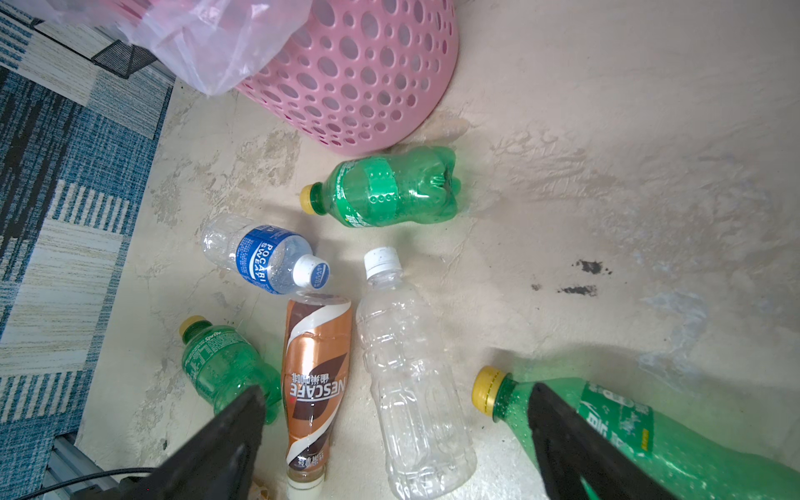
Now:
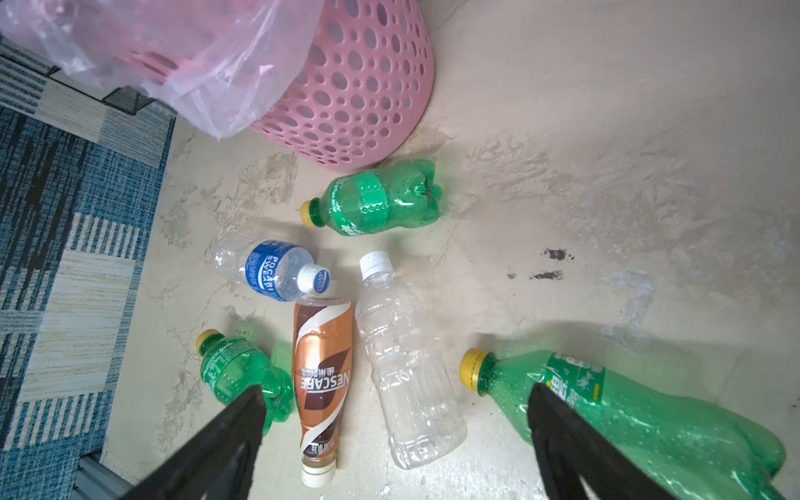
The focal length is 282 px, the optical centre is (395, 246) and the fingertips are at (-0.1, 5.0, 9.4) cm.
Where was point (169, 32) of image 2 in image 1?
out of view
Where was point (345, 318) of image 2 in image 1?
[344, 320]
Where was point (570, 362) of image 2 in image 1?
[609, 397]
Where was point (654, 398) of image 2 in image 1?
[715, 453]
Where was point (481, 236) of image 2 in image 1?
[502, 239]
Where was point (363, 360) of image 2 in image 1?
[360, 366]
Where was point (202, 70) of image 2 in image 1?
[182, 7]
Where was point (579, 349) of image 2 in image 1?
[613, 379]
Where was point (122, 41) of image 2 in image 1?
out of view
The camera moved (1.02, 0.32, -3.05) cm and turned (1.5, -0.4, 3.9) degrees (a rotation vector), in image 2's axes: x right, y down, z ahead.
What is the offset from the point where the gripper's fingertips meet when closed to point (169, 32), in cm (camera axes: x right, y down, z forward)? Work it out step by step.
Same point in image 1: out of view, so can't triangulate
Depth ≈ 13.7 cm
Right of the camera ≈ -11.0 cm
Down from the camera ≈ -9.8 cm
Offset = (right, down, depth) − fingertips = (-11.0, -9.8, 13.7) − (-0.1, 5.0, 9.4) = (-10.9, -14.8, 4.3) cm
Would closing now pinch that exact spot? no
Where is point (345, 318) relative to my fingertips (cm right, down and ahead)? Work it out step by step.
Same point in image 1: (344, 320)
Lens distortion: small
Without the rotation = (344, 320) rotated by (-1.5, 0.4, -3.9) degrees = (351, 331)
Parallax in y = 331 − 318 = 13 px
Pixels from centre = 331 − 246 = 85 px
Depth = (focal length × move down − pixels from centre × move ahead) / parallax = (282 × 0.32 − 85 × (-3.05)) / 13 = (90.24 − (-259.25)) / 13 = 349.49 / 13 = 26.9 cm
Right of the camera ≈ -4.8 cm
Down from the camera ≈ 6.4 cm
Offset = (right, down, depth) − fingertips = (-4.8, 6.4, 26.9) − (-0.1, 5.0, 9.4) = (-4.7, 1.4, 17.5) cm
Would closing now pinch that exact spot? no
